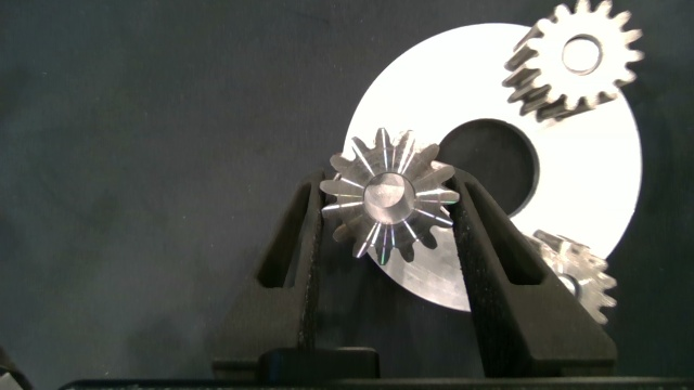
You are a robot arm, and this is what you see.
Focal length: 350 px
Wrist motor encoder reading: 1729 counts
1. What depth would a depth sensor at the camera report for the round white plate seen at (457,76)? (Unit: meters)
Somewhere near 0.161 m.
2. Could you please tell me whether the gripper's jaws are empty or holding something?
The gripper's jaws are holding a metal gear between them.
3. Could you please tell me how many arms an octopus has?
An octopus has eight arms.
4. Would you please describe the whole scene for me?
A black two-fingered gripper holds a metal gear above a dark surface. Below it is a round, pale disc with a hole in the middle, and two more gears sit at its right side.
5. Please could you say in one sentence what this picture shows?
The picture shows a gripper holding a toothed metal gear over a pale, ring-shaped disc with two other gears on it, against a dark surface.
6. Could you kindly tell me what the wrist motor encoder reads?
The wrist motor encoder reads 1729 counts.
